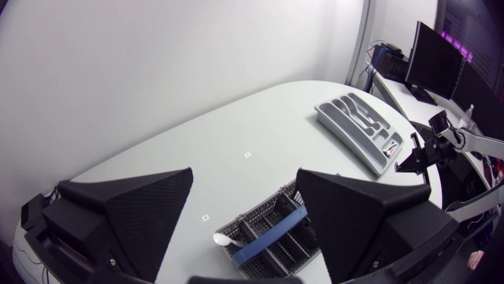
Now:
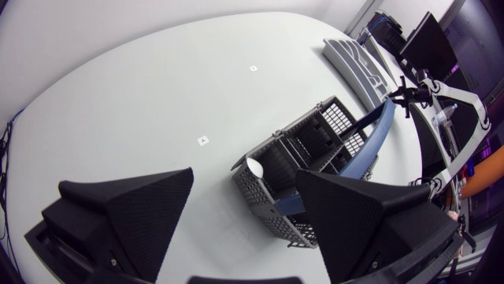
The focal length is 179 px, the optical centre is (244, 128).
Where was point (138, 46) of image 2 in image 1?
[158, 142]
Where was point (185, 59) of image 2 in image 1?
[193, 153]
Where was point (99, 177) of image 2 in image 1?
hidden
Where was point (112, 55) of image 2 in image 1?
[138, 149]
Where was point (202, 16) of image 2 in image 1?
[207, 109]
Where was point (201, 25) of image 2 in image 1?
[205, 119]
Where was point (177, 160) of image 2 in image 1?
[186, 231]
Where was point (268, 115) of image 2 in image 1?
[257, 195]
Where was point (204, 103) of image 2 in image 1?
[206, 190]
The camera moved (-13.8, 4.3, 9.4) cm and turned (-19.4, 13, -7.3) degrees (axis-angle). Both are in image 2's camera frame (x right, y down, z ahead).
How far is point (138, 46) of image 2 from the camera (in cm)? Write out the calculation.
Same point in image 1: (158, 142)
Lens distortion: too large to triangulate
Depth by eye ≈ 39.2 cm
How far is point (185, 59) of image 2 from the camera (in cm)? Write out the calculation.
Same point in image 1: (193, 153)
Lens distortion: too large to triangulate
Depth by eye ≈ 40.5 cm
